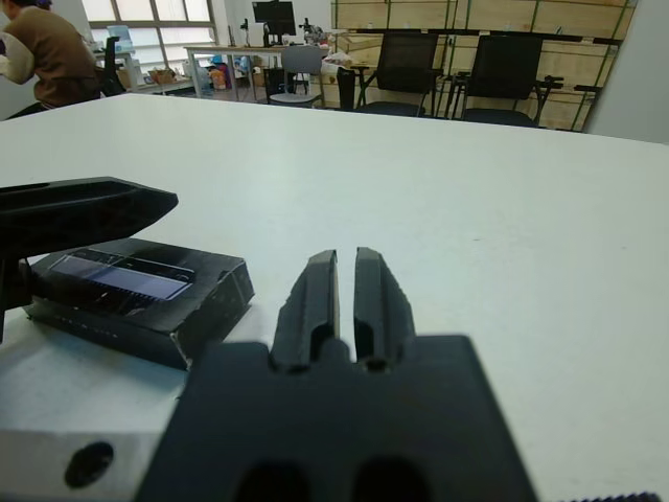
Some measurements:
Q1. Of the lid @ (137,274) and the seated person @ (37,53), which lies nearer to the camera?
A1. The lid, by the look of it.

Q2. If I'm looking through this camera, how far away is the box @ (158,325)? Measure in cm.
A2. Roughly 13.0 centimetres from the viewpoint.

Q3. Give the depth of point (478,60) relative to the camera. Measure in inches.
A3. Its depth is about 82.3 inches.

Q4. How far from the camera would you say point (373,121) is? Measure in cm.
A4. Point (373,121) sits about 56.2 centimetres away.

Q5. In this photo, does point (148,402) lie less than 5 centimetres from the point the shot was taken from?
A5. no

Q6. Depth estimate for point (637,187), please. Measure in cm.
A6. Estimated at 33.5 centimetres.

